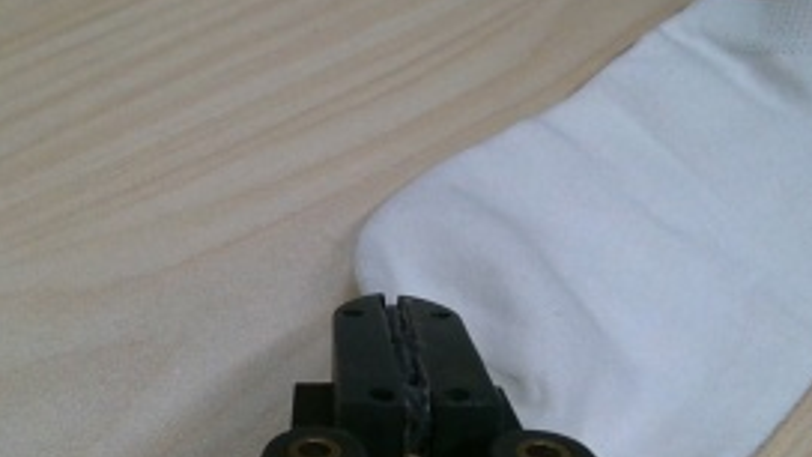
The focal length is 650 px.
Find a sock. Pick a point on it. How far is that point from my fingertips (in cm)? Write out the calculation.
Where the fingertips would meet: pixel (392, 362), depth ~ 11.4 cm
Sock: pixel (664, 243), depth ~ 14.3 cm
Ahead = object depth - fingertip depth = 14.3 - 11.4 = 2.9 cm
Right of the fingertips ~ 6.3 cm
Down from the fingertips ~ -2.4 cm
Total distance = sqrt(ahead**2 + right**2 + down**2) = sqrt(2.9**2 + 6.3**2 + (-2.4)**2) = 7.3 cm
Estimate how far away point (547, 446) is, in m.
0.07
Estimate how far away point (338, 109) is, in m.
0.15
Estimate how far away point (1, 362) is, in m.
0.11
